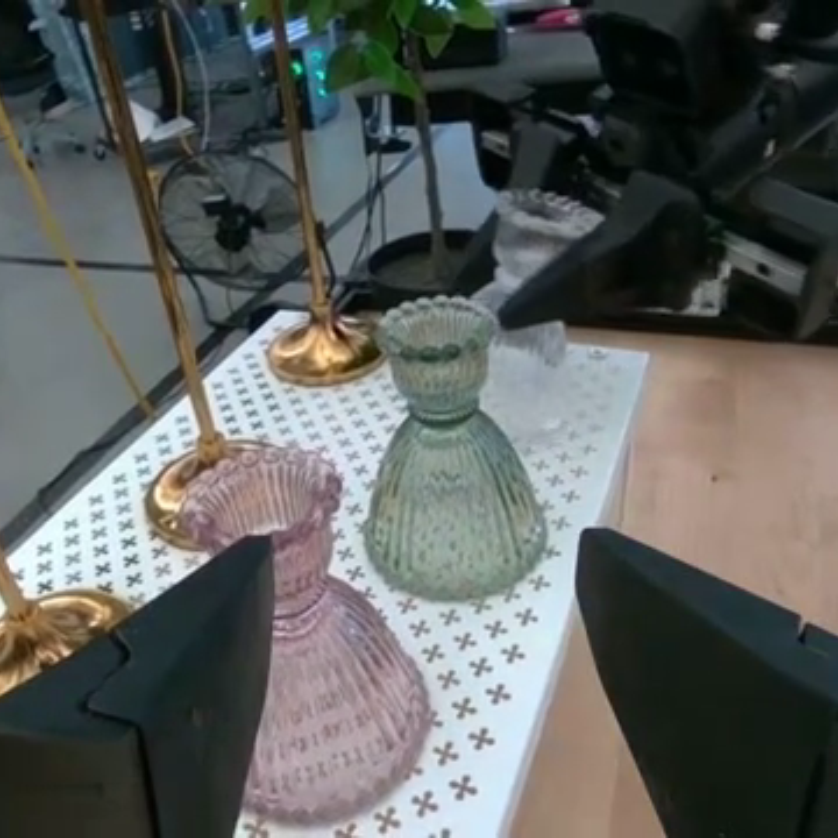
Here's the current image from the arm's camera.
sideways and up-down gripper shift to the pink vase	Left by 1 cm; down by 9 cm.
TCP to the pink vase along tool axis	6 cm.
